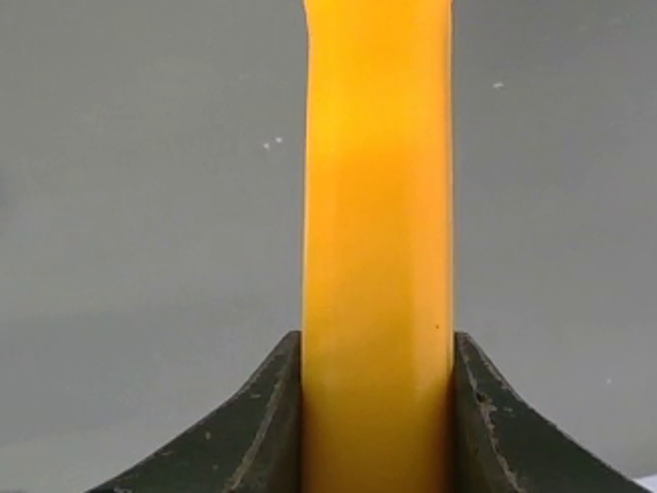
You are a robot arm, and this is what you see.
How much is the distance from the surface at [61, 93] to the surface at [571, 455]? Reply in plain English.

Just about 235 millimetres.

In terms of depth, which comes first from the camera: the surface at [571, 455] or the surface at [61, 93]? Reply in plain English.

The surface at [571, 455] is in front.

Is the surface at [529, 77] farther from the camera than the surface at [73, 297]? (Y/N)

N

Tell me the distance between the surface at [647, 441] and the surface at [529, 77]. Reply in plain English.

307 millimetres or so.

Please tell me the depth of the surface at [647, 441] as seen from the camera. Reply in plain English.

It's 487 millimetres away.

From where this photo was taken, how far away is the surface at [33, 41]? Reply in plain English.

Its depth is about 261 millimetres.

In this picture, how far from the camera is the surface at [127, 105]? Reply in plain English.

281 millimetres or so.

